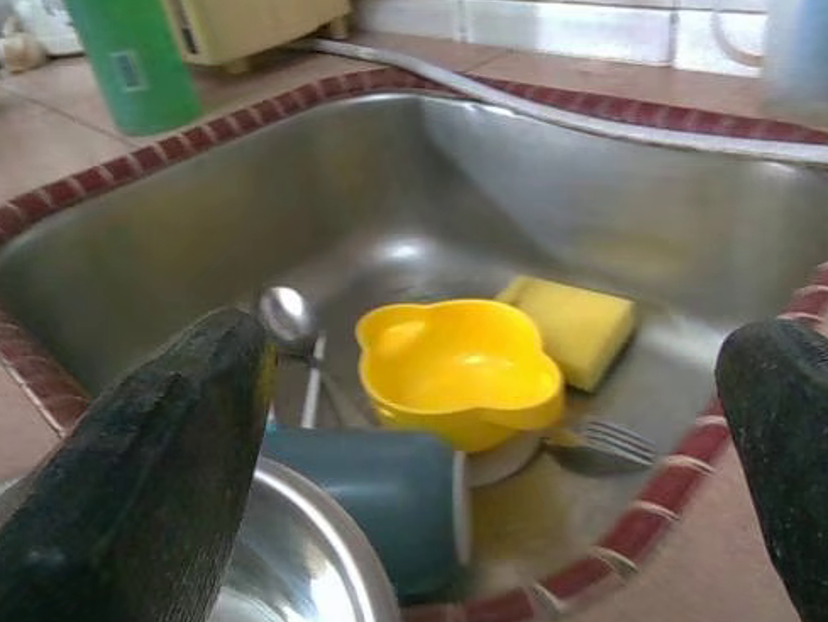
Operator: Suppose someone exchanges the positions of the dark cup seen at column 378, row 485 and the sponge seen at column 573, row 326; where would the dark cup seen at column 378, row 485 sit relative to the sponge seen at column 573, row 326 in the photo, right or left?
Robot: Right
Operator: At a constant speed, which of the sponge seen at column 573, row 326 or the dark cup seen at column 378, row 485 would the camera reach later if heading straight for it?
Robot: The sponge
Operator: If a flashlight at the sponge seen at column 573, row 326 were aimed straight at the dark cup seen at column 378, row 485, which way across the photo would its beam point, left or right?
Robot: Left
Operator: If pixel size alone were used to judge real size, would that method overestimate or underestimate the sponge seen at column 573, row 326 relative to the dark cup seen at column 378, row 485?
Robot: Underestimate
